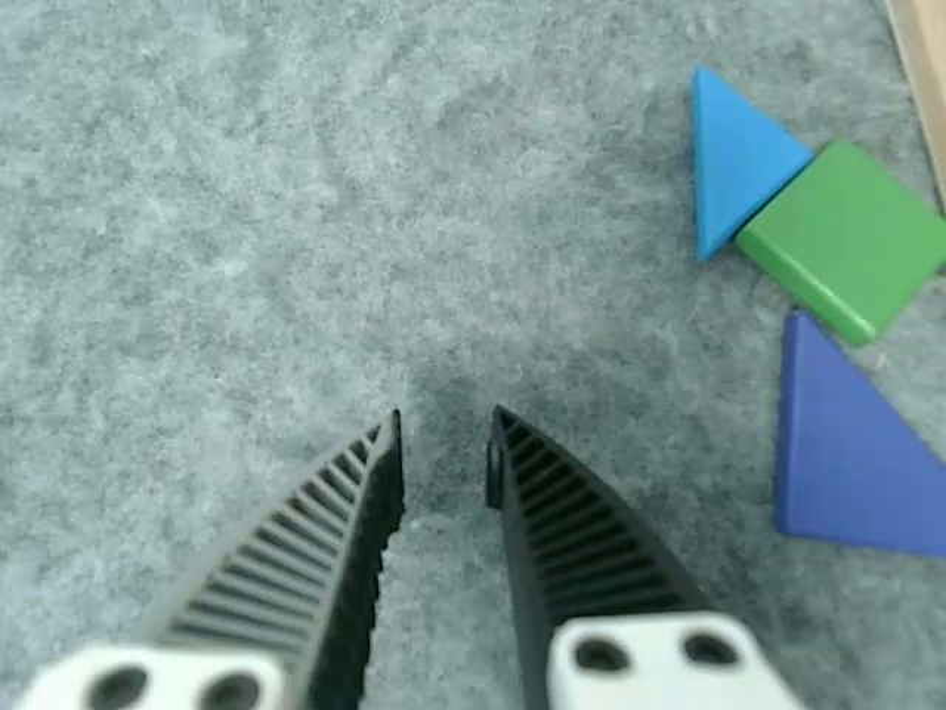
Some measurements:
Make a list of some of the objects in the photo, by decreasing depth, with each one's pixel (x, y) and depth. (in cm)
- wooden tray: [918, 25], 15.8 cm
- blue triangle block: [742, 157], 15.2 cm
- green square block: [855, 246], 14.3 cm
- blue triangle block: [850, 471], 13.7 cm

